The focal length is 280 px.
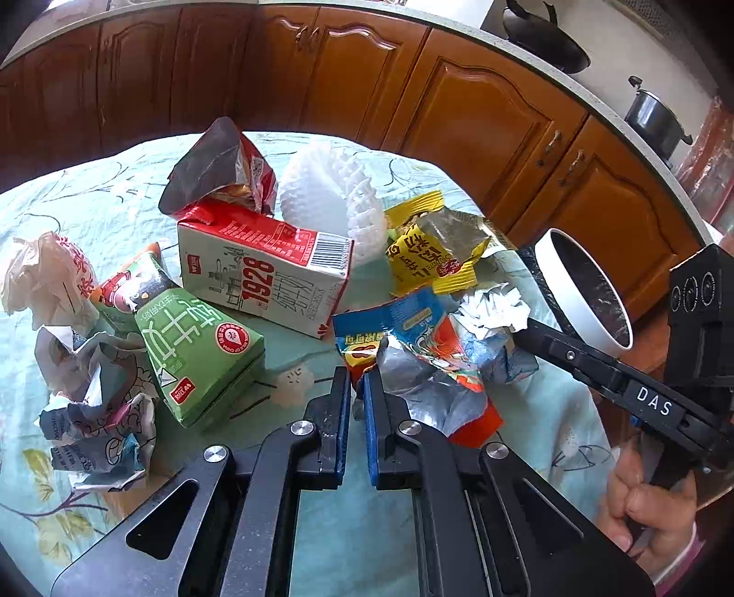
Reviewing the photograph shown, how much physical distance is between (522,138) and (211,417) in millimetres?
758

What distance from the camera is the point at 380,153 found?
0.332m

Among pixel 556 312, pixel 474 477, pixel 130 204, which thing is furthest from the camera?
pixel 556 312

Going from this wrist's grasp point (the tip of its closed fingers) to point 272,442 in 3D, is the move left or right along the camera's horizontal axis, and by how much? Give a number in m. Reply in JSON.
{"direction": "left", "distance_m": 0.022}

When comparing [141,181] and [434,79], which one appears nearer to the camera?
[141,181]

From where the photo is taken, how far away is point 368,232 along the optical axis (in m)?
0.162

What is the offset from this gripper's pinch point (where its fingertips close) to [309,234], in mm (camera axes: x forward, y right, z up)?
(7, -22, 68)

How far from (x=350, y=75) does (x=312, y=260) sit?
0.908 meters

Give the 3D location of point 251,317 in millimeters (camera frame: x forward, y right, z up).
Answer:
(147, -55, -8)

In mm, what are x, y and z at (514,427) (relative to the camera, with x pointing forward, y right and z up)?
(150, 105, -82)

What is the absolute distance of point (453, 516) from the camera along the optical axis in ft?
0.146

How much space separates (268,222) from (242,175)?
28 mm

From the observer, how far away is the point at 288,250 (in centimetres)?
12.4

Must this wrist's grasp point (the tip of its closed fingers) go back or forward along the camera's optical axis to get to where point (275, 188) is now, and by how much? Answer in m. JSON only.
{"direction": "forward", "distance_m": 0.037}

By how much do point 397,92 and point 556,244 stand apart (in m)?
0.628

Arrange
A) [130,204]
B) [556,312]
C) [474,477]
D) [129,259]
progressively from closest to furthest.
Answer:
[474,477] < [129,259] < [130,204] < [556,312]

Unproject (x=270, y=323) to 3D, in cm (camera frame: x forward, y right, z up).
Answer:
(14.9, -4.5, -1.2)

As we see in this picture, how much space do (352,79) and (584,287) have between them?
858 millimetres

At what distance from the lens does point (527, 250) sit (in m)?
0.317

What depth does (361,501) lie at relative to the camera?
4.21 inches

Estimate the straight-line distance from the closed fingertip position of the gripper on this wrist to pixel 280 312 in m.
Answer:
0.049

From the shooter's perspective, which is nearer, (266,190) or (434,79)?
(266,190)

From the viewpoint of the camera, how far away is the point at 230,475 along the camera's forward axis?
0.197 feet

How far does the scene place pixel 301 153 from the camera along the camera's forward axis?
0.547 feet

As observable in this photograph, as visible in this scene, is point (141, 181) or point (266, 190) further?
point (141, 181)

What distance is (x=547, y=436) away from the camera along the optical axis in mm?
143

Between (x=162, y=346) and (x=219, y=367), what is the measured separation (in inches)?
0.90
